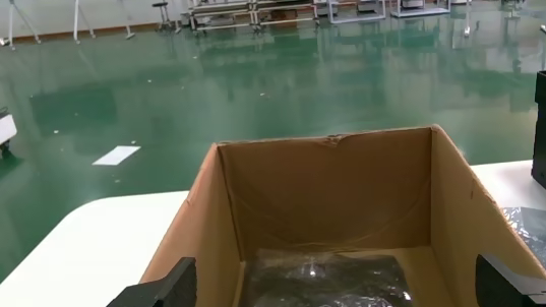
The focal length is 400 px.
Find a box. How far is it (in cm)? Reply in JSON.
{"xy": [399, 193], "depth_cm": 44.6}
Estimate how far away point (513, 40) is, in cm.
446.7
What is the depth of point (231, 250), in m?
0.429
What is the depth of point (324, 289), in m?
0.415
